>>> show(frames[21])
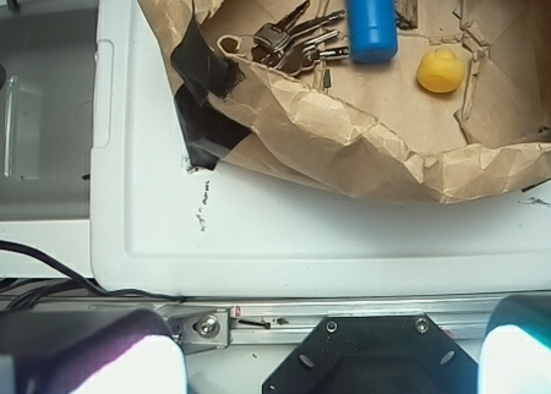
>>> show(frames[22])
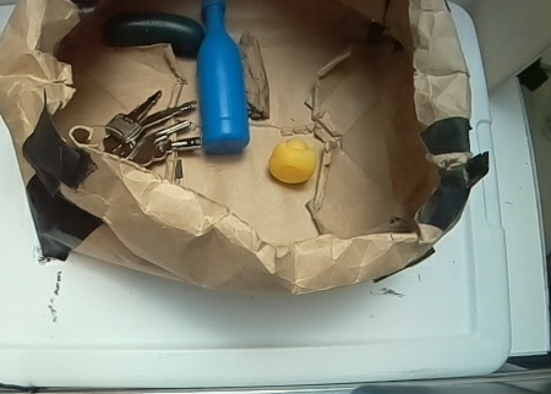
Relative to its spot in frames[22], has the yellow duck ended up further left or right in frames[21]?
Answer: Right.
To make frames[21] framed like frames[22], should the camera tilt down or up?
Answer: Up.
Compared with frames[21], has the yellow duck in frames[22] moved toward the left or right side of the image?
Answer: Left.
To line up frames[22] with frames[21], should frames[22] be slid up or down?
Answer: Up.
